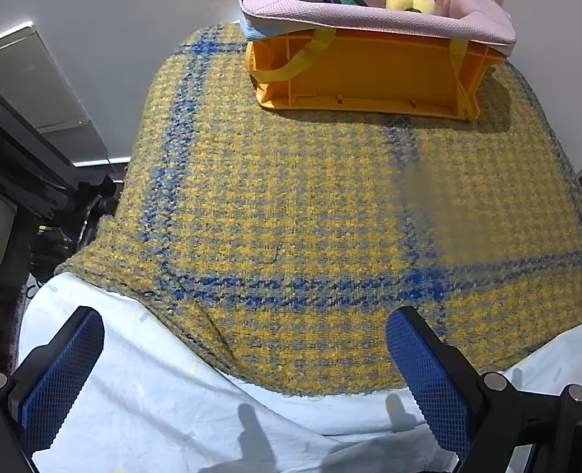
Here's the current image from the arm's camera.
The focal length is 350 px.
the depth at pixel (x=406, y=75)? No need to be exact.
Around 37 centimeters.

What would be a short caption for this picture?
Robot gripper above a checked blanket

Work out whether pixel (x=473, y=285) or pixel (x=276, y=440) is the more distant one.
Pixel (x=473, y=285).

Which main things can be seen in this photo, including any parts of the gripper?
A checked woven blanket, a pale sheet, an orange bin with a pink lining, and two gripper fingers are in view.

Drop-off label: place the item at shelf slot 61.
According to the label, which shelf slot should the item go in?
The item should go in shelf slot 61.

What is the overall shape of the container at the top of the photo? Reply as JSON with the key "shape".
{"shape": "rectangular"}

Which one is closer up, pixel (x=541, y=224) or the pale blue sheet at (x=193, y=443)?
The pale blue sheet at (x=193, y=443).

